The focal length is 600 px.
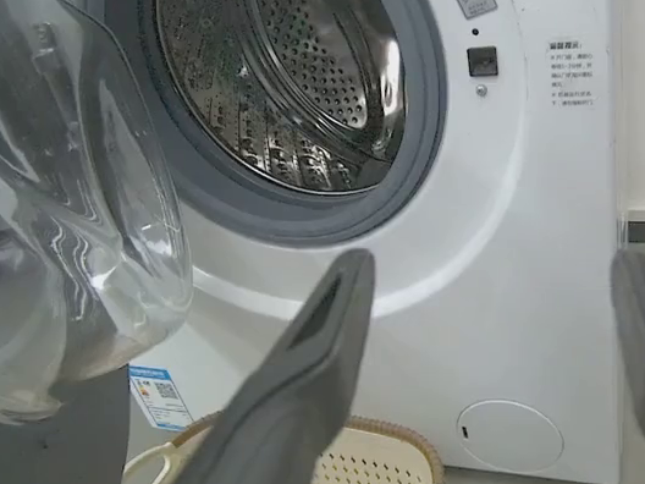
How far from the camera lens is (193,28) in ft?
2.247

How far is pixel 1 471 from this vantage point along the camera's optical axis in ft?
1.101

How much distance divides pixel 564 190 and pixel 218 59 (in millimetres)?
439

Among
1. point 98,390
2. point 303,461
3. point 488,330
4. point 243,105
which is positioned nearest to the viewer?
point 303,461

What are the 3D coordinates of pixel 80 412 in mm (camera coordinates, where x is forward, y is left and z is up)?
(411, 143, -103)

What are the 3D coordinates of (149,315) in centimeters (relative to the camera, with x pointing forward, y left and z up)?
(40.3, 10.2, -4.4)

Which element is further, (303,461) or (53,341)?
(53,341)

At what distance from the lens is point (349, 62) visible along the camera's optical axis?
847mm

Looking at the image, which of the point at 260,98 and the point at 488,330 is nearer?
the point at 488,330

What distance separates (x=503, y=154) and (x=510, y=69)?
2.74 inches

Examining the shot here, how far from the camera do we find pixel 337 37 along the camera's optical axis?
2.697ft

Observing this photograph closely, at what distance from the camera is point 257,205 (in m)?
0.647

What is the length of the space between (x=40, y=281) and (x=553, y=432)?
46.9cm

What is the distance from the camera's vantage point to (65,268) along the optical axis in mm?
370

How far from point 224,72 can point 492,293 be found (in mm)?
406

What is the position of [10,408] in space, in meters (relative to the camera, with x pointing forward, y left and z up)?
(0.355, 0.156, -0.085)

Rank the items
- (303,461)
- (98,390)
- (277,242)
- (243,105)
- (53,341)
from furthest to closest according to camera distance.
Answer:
(243,105), (277,242), (98,390), (53,341), (303,461)

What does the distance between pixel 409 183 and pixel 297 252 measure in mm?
154

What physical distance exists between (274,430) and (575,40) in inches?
15.08

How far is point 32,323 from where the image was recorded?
1.174 ft

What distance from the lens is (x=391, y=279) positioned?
0.584m

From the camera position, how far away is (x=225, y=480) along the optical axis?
0.243ft

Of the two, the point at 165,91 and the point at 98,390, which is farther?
the point at 165,91
